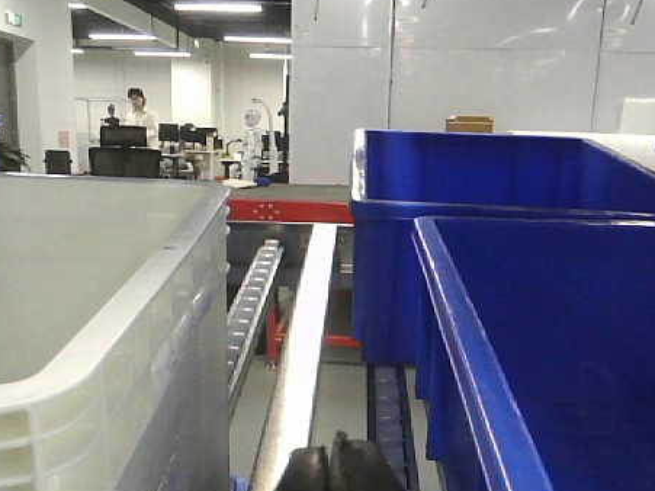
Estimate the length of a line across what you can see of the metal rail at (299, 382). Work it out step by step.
True span ~ 3.5 cm
Edge pixels: (278, 377), (316, 386)
Span in pixels = sqrt((316 - 278)**2 + (386 - 377)**2) = 39 px
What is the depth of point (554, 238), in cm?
60.5
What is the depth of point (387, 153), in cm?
99.9
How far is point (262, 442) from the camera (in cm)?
53.2
